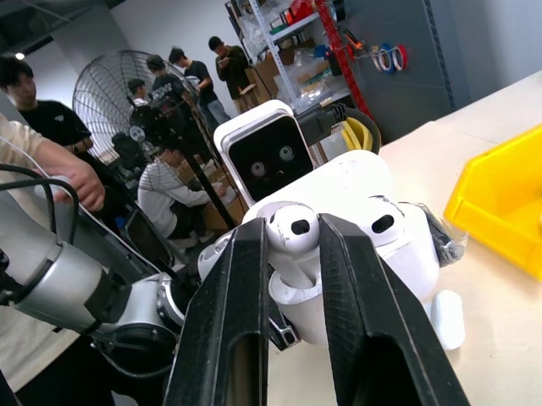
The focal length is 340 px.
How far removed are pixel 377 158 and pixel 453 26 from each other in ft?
3.27

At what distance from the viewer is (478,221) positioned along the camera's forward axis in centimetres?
31.7

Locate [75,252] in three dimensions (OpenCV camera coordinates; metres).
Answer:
(-0.170, 0.045, 0.293)

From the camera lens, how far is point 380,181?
5.27 inches

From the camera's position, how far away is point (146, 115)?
1.11 m

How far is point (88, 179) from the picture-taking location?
0.84 m

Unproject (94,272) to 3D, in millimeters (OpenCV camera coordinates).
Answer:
(-154, 63, 295)

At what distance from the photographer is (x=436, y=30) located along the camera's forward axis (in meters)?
0.89

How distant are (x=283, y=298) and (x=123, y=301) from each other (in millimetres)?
249

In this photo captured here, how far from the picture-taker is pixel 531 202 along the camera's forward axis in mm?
356

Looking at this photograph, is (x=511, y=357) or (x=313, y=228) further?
(x=511, y=357)

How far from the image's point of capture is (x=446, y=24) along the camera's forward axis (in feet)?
2.93

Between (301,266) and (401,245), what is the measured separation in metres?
0.04

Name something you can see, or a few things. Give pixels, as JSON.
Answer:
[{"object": "large fan", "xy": [118, 93]}]

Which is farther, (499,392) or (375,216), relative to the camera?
(499,392)

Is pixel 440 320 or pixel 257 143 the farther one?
pixel 440 320

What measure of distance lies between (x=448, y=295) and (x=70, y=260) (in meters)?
0.32

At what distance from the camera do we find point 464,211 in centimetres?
33.1
